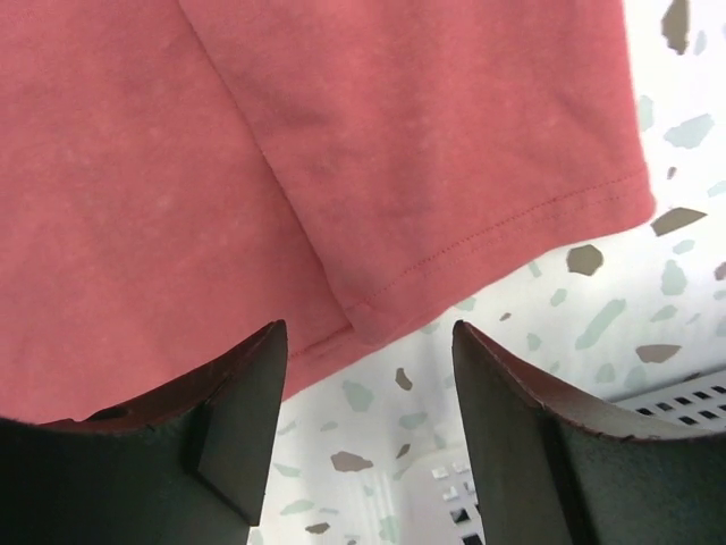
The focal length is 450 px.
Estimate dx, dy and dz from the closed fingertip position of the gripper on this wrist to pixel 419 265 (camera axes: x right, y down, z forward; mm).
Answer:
(20, -24, 27)

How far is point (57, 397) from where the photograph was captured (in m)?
0.172

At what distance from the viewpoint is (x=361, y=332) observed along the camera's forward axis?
0.185 m

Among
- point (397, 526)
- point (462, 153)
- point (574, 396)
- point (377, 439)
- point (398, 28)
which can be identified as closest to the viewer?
point (574, 396)

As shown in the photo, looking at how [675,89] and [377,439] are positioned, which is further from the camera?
[377,439]

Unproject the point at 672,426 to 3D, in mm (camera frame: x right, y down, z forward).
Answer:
(45, 22, 66)

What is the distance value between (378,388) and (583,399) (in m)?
0.127

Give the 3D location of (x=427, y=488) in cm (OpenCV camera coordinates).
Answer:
(2.4, 9.3, 19.7)

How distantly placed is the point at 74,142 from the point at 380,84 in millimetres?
97

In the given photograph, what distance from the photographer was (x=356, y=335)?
0.186 meters

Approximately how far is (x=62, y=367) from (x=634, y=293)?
0.246 metres

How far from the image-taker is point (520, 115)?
16.0cm

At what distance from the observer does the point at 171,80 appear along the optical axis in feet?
0.439

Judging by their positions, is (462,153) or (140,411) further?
(462,153)

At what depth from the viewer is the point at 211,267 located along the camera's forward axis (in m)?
0.162

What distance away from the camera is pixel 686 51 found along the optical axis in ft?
0.532

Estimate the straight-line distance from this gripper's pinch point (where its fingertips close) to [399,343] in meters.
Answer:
0.049

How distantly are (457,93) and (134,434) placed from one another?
141 millimetres

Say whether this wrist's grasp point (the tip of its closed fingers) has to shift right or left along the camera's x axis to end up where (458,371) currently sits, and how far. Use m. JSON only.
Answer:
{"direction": "right", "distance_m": 0.028}

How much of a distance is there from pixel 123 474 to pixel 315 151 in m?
0.120

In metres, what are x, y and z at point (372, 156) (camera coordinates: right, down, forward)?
(0.000, -0.043, 0.156)

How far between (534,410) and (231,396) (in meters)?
0.058

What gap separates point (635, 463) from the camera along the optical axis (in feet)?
0.156

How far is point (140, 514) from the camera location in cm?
6.0

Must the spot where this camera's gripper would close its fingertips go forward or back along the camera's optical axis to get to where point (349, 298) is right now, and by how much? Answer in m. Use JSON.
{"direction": "forward", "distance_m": 0.028}

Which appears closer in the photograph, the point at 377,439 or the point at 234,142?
the point at 234,142

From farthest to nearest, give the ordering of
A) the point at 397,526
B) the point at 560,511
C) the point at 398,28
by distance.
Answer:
the point at 397,526 → the point at 398,28 → the point at 560,511
